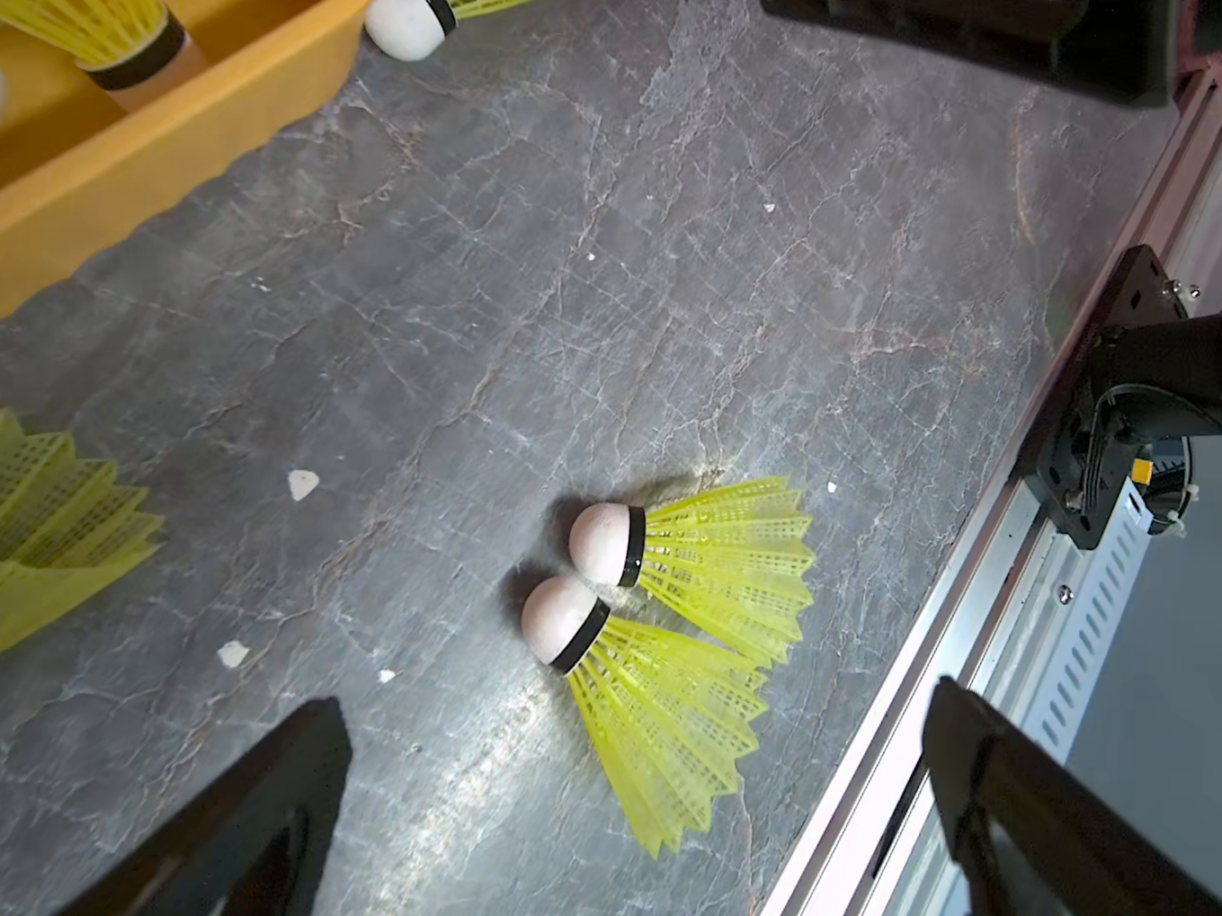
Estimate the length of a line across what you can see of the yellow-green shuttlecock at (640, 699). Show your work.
Actual size ≈ 5.1 cm
Edges: (588, 729), (728, 651)
Size in pixels = √((728 - 588)² + (729 - 651)²) = 160 px
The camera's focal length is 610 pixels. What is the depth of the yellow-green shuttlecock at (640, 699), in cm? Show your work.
Depth = focal length · actual size / size in pixels = 610 · 5.1 / 160 = 19.4 cm
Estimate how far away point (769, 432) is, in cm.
27.0
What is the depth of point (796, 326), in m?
0.28
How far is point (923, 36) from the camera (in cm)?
11.7
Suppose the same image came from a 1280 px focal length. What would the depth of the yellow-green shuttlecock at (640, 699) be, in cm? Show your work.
Depth = focal length · actual size / size in pixels = 1280 · 5.1 / 160 = 40.8 cm
